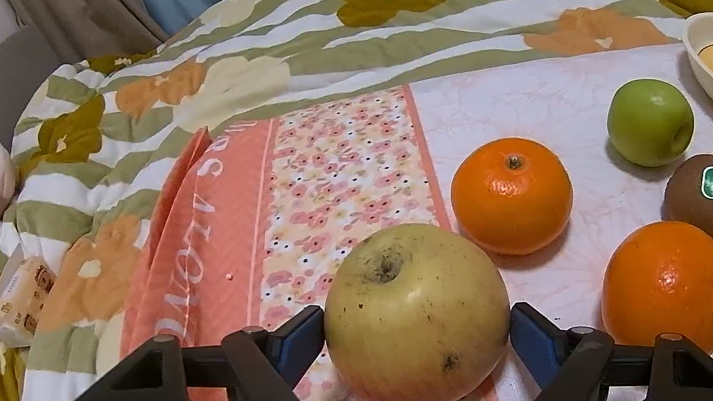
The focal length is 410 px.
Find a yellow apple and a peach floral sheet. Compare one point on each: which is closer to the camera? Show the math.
Yellow apple: pixel (417, 315), depth: about 12.2 cm
Peach floral sheet: pixel (326, 163), depth: about 26.9 cm
Comparison: 12.2 < 26.9
Closer to the camera: yellow apple
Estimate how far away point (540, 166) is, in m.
0.180
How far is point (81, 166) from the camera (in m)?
0.621
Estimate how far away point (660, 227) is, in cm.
14.3
